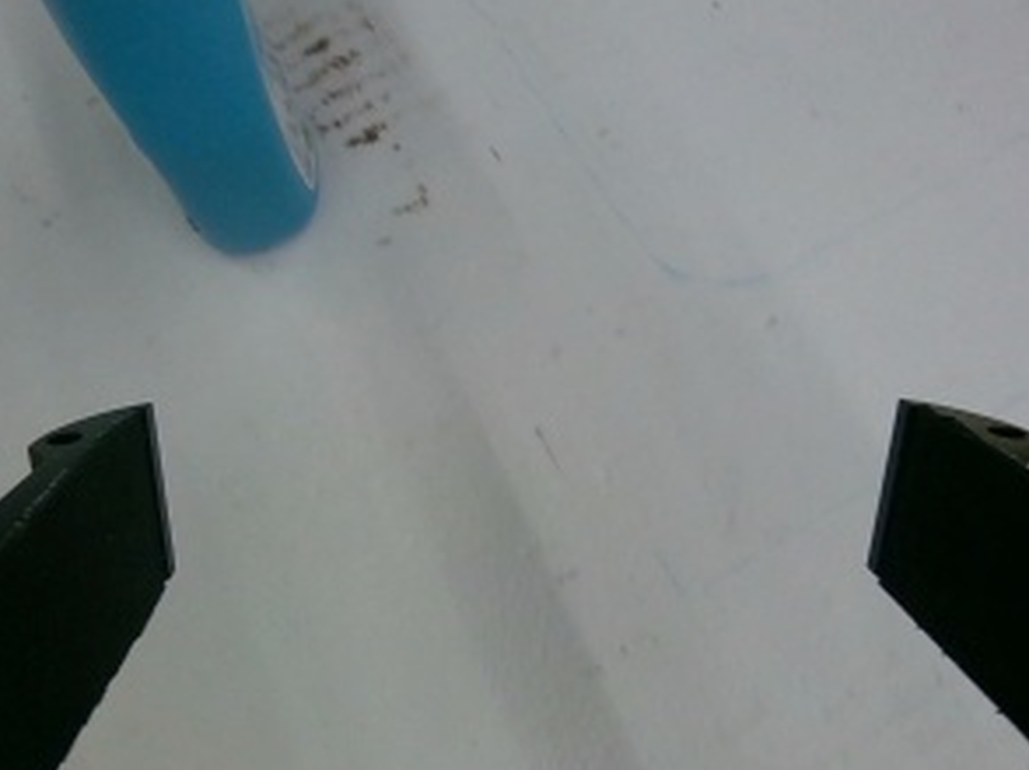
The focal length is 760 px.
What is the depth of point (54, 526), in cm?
7.2
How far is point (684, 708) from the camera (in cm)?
21.6
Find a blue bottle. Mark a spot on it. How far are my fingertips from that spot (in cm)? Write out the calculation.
Where the fingertips would meet: at (496, 428), depth ≈ 11.2 cm
Blue bottle: at (155, 26), depth ≈ 16.9 cm
Forward = object depth − fingertip depth = 16.9 − 11.2 = 5.7 cm
Right of the fingertips ≈ -7.2 cm
Down from the fingertips ≈ -8.7 cm
Straight-line distance = √(forward² + right² + down²) = √(5.7² + (-7.2)² + (-8.7)²) = 12.6 cm
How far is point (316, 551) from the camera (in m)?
0.235
